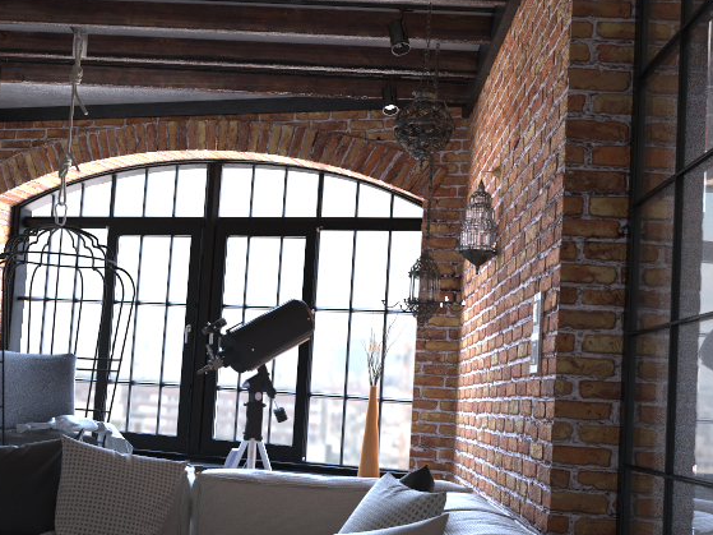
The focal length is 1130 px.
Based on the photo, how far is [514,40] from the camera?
4.74 meters

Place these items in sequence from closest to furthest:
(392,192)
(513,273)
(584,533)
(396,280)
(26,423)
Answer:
(584,533) < (513,273) < (26,423) < (392,192) < (396,280)

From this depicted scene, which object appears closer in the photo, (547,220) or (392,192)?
(547,220)

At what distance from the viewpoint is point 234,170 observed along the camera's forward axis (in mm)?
45751

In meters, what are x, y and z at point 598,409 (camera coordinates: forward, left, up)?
(3.33, -0.70, -0.41)

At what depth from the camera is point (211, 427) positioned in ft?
22.8

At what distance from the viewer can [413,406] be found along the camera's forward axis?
632 cm

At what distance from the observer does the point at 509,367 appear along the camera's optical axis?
4.27 m

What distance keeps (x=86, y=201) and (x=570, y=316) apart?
43071 millimetres

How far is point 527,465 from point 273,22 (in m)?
2.50

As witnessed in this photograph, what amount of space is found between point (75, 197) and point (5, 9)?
40721 millimetres

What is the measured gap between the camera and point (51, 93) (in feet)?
22.8

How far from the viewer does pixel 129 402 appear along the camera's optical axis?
7146mm

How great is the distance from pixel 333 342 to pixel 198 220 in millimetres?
37900

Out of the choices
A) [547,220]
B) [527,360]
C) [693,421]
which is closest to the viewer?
[693,421]

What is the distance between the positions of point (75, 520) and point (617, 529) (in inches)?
70.5

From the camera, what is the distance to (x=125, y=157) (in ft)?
23.2

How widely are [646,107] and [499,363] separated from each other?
1.54 metres

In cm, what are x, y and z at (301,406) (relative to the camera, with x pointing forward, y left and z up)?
(678, 33, -84)

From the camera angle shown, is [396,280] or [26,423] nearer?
[26,423]

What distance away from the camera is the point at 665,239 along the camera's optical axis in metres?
3.03

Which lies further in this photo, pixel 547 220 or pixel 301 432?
pixel 301 432

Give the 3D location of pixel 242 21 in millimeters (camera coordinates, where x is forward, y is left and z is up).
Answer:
(5208, 524, 1131)
